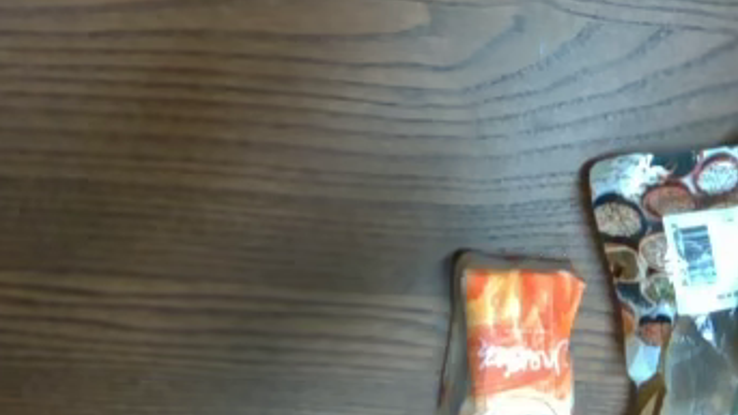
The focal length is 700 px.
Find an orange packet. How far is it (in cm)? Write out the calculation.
Position in the image: (506, 370)
Opposite edges: (448, 346), (568, 357)
Apparent size = sqrt((568 - 448)**2 + (357 - 346)**2) = 121 px
Physical size ~ 4.9 cm
Distance = focal length * physical size / apparent size = 700 * 4.9 / 121 = 28.3 cm
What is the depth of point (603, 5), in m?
0.290
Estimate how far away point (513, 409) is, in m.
0.278
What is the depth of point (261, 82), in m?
0.285
